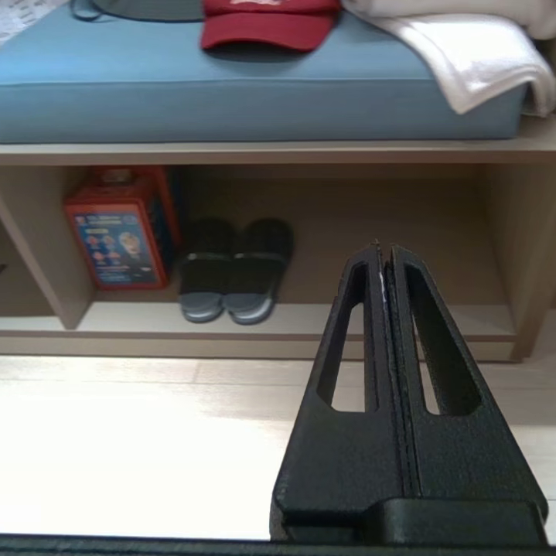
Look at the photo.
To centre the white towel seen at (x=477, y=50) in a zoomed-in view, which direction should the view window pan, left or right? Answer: right
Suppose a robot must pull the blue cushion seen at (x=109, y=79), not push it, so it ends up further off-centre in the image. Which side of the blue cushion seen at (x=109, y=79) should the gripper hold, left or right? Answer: left
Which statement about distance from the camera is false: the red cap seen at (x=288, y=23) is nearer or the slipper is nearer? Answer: the slipper is nearer
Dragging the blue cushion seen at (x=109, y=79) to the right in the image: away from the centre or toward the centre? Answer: toward the centre
